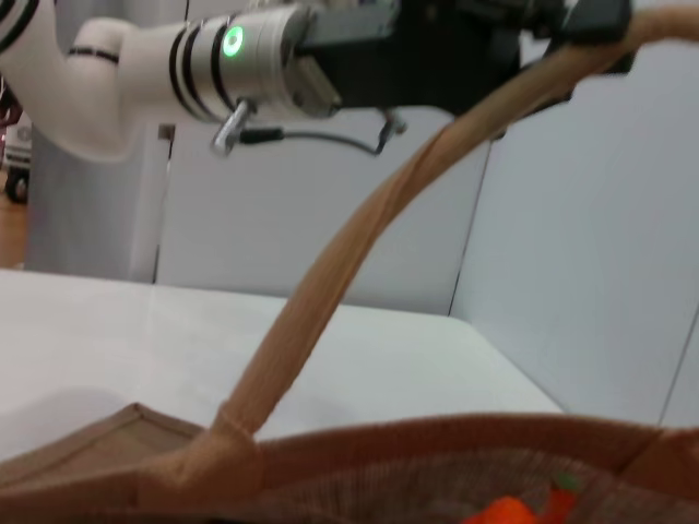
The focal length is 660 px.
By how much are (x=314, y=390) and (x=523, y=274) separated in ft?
1.019

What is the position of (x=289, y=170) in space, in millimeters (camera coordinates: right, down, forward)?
(-81, -113, 804)

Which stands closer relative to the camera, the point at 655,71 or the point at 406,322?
the point at 655,71

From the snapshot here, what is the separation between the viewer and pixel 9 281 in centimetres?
70.8

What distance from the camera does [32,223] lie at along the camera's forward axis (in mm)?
1100

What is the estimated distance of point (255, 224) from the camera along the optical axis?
0.808 m

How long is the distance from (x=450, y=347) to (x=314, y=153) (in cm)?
28.7

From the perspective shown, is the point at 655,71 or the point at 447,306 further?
the point at 447,306

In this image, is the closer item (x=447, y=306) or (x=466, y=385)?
(x=466, y=385)

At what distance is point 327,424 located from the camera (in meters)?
0.538

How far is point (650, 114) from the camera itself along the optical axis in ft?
1.941

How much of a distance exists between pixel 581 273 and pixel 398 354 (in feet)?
0.688

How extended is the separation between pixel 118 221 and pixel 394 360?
37.5 cm

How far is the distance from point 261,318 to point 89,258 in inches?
11.25

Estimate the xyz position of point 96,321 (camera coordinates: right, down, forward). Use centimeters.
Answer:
(-25.4, 5.7, 65.0)

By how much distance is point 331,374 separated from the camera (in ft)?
2.087

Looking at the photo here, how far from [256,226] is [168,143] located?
0.139 metres

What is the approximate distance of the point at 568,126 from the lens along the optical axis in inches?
28.33

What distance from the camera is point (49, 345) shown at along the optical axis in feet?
1.894

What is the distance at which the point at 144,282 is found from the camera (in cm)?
79.3

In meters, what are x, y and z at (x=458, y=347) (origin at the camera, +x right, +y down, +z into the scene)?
(0.121, 0.101, 0.793)
